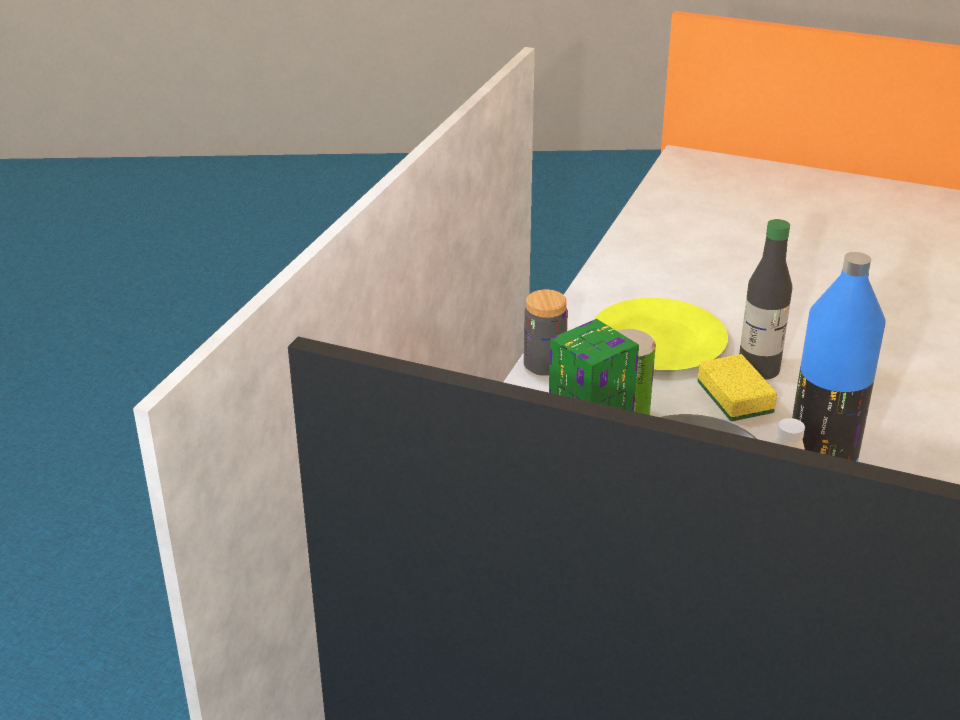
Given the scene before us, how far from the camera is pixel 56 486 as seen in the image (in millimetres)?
3047

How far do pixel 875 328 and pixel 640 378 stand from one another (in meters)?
0.318

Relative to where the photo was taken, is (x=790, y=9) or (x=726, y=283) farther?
(x=790, y=9)

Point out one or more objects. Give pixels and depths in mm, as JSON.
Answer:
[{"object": "bottle", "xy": [840, 362], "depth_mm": 1500}, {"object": "plate", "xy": [671, 330], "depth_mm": 1922}]

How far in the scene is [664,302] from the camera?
197.1cm

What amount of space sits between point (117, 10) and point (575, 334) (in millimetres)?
3339

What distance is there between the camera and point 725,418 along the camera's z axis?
1741 millimetres

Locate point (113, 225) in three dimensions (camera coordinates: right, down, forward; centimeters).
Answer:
(-118.9, -43.7, 417.1)

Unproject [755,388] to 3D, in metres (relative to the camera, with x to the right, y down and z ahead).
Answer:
(0.373, 0.039, 1.741)

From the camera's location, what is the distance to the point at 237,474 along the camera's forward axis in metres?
1.736

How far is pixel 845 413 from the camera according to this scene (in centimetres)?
153.8

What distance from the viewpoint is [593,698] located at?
128.5 cm

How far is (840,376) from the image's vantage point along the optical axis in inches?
59.44

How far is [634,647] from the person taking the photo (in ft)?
4.024

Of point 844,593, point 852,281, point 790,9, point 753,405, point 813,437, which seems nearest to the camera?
point 844,593

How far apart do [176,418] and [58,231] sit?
2.801m

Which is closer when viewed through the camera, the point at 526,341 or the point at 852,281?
the point at 852,281

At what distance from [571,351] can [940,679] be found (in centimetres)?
53.8
